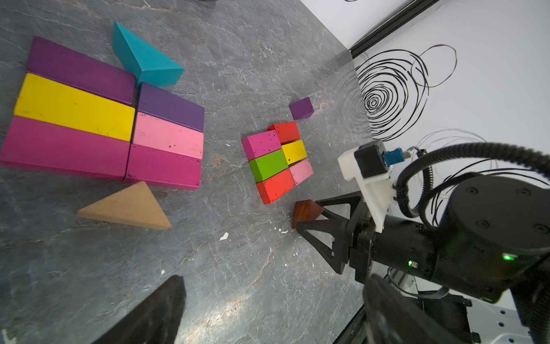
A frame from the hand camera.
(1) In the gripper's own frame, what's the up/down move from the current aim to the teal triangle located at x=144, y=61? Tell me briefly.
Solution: Estimate: 9.4 cm up.
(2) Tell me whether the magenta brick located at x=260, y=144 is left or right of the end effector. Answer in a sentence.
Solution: That's left.
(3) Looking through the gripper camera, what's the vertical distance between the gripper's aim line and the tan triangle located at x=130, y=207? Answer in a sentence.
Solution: It's 0.6 cm up.
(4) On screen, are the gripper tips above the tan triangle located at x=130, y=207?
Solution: No.
